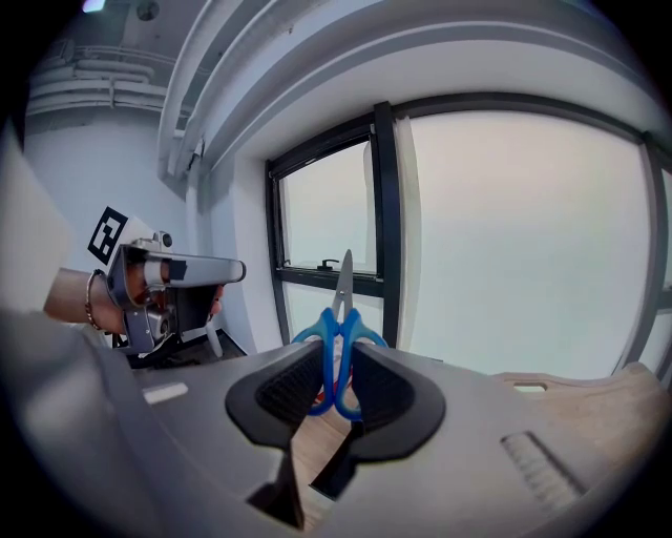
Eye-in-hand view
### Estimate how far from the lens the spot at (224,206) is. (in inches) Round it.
It's 40in away.

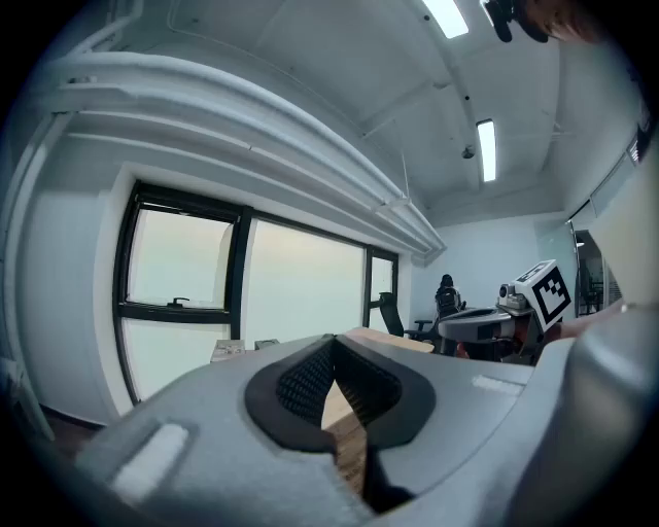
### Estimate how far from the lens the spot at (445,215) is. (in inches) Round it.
It's 119in away.

